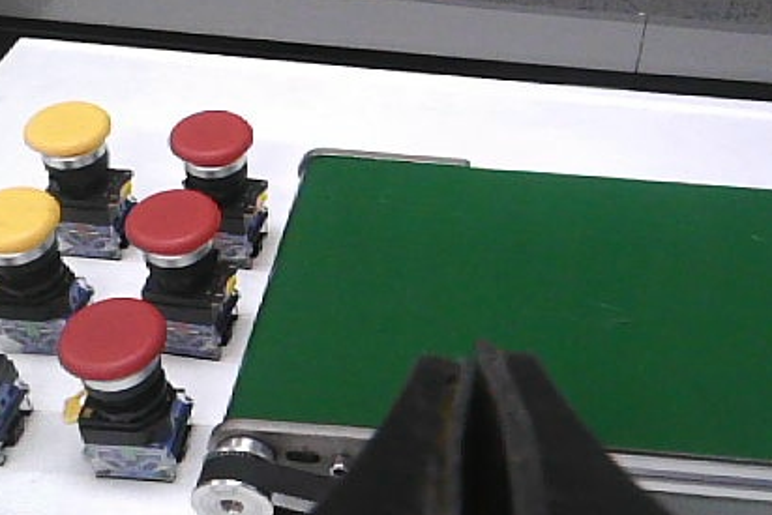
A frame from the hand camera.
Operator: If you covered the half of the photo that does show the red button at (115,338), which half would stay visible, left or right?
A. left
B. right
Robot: B
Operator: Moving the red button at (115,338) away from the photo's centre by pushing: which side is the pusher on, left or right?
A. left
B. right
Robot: B
